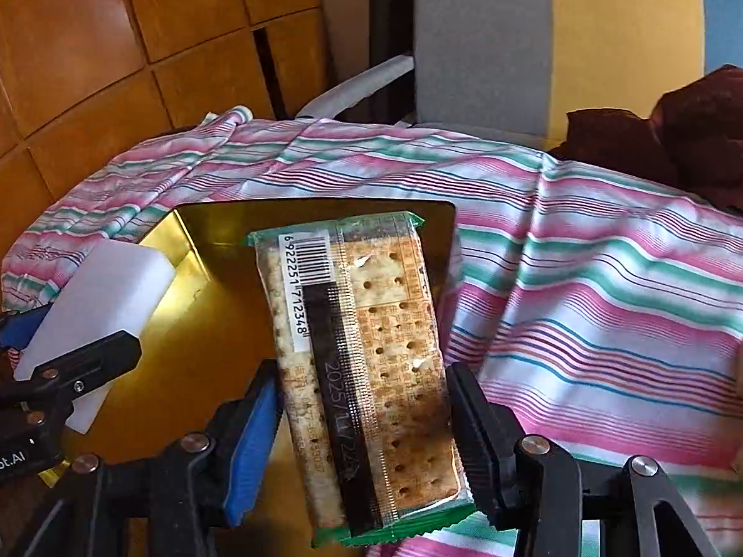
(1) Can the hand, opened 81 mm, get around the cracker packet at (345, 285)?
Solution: yes
